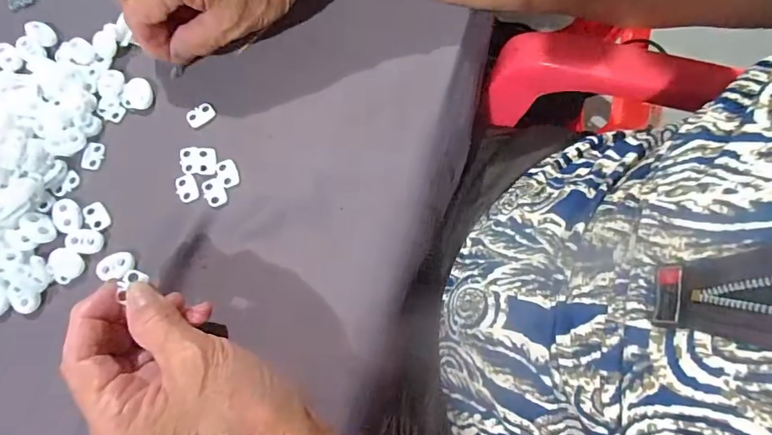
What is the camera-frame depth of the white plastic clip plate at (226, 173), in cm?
28.8
